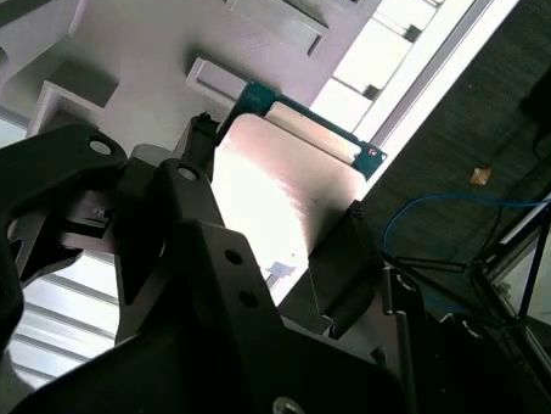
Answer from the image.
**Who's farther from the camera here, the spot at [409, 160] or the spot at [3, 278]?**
spot at [409, 160]

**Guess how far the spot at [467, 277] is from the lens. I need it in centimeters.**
144.0

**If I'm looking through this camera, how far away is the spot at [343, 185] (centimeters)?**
15.5

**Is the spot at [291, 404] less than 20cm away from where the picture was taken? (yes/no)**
Yes

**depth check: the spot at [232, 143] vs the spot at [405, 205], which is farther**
spot at [405, 205]

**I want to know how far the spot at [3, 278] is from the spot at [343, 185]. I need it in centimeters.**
10.9

